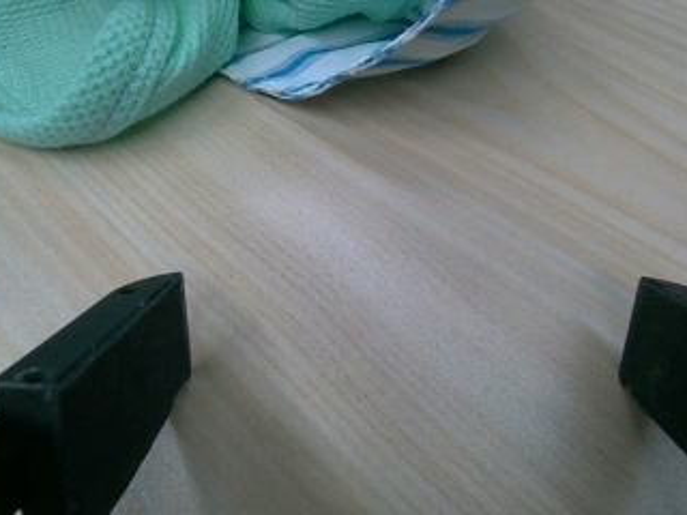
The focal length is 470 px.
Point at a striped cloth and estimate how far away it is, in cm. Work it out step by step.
Pixel: (286, 67)
Edges: (222, 71), (485, 31)
Size in the image = √((485 - 222)² + (71 - 31)²) = 266 px
Real size ≈ 7.4 cm
Distance = focal length × real size / size in the image = 470 × 7.4 / 266 = 13.1 cm
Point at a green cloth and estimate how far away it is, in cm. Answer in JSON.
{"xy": [52, 69], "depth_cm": 13.5}
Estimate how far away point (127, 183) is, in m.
0.121
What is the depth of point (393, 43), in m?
0.108
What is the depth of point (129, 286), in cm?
7.3
